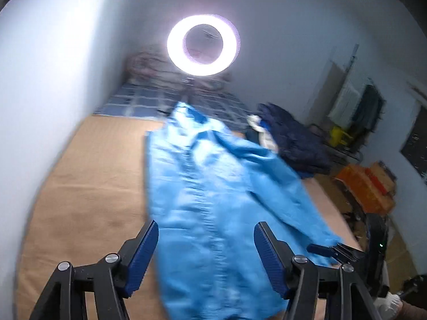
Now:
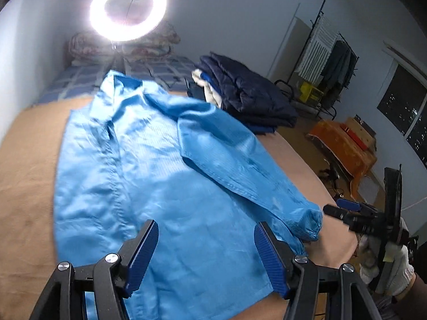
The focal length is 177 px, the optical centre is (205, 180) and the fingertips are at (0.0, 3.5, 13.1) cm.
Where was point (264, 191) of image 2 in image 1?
[305, 224]
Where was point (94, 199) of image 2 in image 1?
[187, 215]
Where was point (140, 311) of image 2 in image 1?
[227, 301]
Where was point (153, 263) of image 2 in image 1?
[236, 267]
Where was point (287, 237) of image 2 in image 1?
[320, 258]
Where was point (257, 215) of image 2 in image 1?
[300, 241]
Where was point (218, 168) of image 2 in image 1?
[274, 203]
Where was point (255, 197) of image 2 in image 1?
[300, 227]
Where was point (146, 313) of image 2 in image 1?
[232, 302]
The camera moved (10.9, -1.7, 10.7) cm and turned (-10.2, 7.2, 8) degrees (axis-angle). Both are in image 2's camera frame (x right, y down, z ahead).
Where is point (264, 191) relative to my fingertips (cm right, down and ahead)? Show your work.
Same point in image 1: (305, 224)
Lens distortion: too large to triangulate
Depth ~ 35.5 cm
Right of the camera ~ 12.3 cm
Down from the camera ~ 2.4 cm
From the fingertips = (right, down, depth) - fingertips = (12.3, 2.4, 35.5) - (0.0, 3.5, 13.1) = (12.3, -1.1, 22.4) cm
Is that point where the fingertips would close? no
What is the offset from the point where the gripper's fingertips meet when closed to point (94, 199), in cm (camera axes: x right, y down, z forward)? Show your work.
Same point in image 1: (187, 215)
Lens distortion: too large to triangulate
Depth ~ 24.9 cm
Right of the camera ~ -18.3 cm
Down from the camera ~ 3.3 cm
From the fingertips = (right, down, depth) - fingertips = (-18.3, 3.3, 24.9) - (0.0, 3.5, 13.1) = (-18.3, -0.2, 11.8) cm
Is that point where the fingertips would close? no
